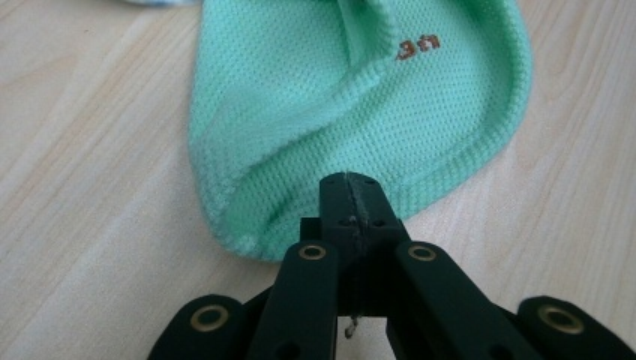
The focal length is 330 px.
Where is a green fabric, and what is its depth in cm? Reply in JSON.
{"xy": [314, 108], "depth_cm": 10.3}
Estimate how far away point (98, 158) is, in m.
0.109
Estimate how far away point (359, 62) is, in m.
0.113
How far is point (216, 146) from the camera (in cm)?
9.4
